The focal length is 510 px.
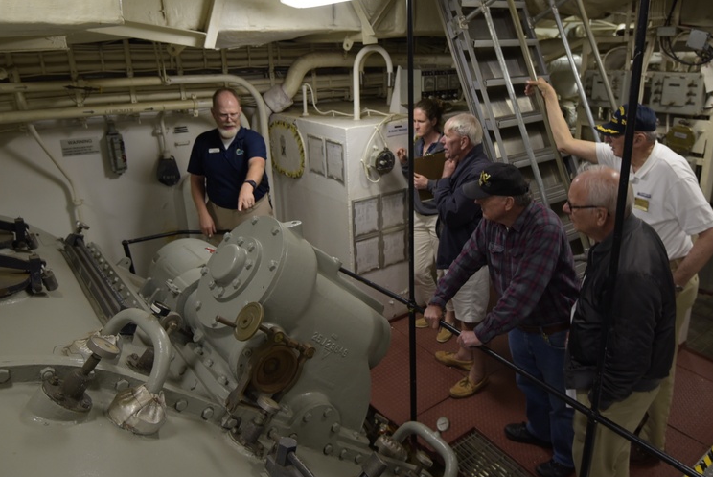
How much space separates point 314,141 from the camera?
4.53m

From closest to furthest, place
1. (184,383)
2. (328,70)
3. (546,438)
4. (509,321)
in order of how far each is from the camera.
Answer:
(184,383), (509,321), (546,438), (328,70)

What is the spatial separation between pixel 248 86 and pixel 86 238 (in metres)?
1.94

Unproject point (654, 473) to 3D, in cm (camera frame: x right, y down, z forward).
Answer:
(176, 138, 304)

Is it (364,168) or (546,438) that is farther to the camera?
(364,168)

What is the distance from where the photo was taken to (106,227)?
470cm

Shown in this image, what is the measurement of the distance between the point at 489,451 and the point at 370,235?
6.56 feet

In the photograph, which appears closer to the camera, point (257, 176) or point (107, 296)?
point (107, 296)

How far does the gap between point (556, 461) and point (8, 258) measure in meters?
3.04

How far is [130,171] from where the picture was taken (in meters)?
4.69

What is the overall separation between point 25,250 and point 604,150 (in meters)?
3.43

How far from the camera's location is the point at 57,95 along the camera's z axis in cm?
406

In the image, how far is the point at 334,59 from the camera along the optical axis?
4957 mm

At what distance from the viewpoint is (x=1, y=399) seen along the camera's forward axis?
1.51 m

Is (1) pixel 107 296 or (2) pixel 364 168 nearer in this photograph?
(1) pixel 107 296

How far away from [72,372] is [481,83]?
9.95ft

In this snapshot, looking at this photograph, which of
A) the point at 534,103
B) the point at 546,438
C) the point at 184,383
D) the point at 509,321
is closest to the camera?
the point at 184,383

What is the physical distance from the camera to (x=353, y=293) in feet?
7.93

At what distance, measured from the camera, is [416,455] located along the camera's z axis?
8.99 ft

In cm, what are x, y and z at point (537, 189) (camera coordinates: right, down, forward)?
(137, -37, 379)

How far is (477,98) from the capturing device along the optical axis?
3.62 m

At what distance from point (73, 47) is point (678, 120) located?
15.5 feet

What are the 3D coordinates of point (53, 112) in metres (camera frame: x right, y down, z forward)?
(-2.30, -0.96, 3.95)
